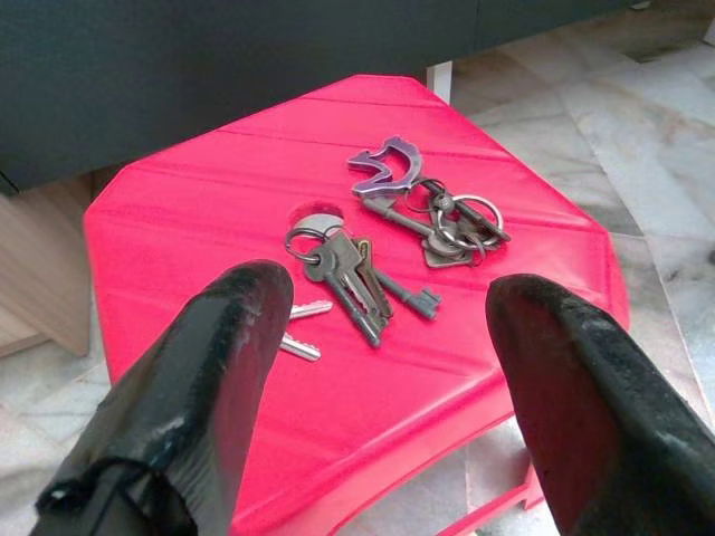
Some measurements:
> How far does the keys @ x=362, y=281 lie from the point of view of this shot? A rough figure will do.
About 0.23 metres.
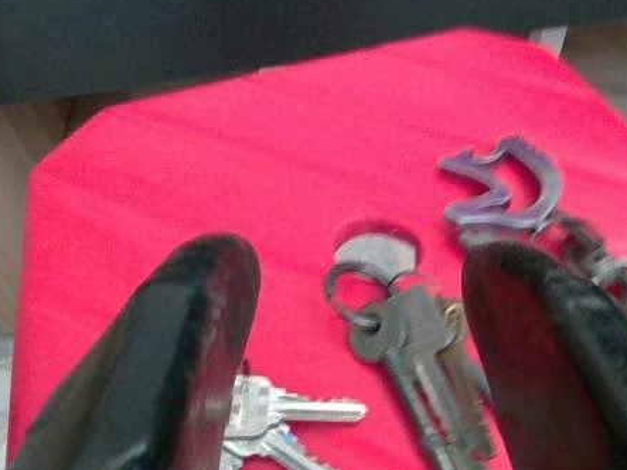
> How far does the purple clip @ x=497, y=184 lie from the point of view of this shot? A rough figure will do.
About 0.21 metres.
